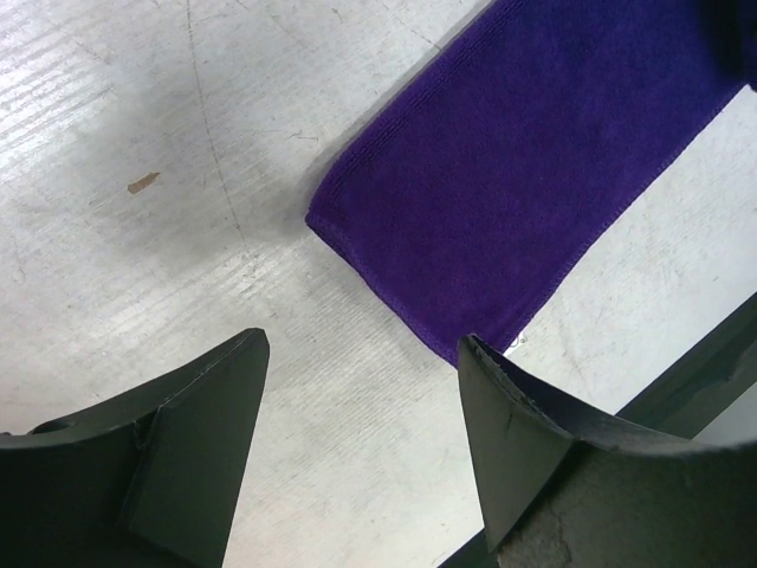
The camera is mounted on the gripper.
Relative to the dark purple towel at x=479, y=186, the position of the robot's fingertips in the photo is lower.
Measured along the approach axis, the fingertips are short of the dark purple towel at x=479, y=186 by 0.103 m.
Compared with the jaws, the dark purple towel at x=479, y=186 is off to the right.
